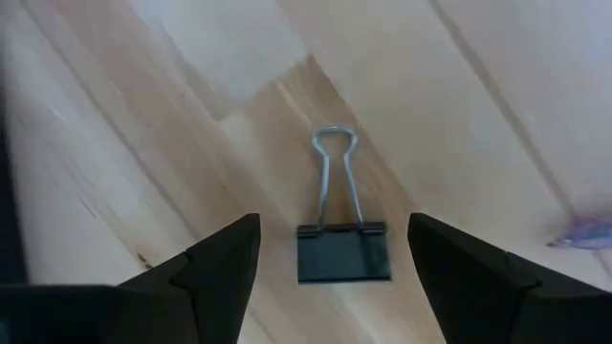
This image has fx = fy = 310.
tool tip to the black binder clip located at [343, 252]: 0.4in
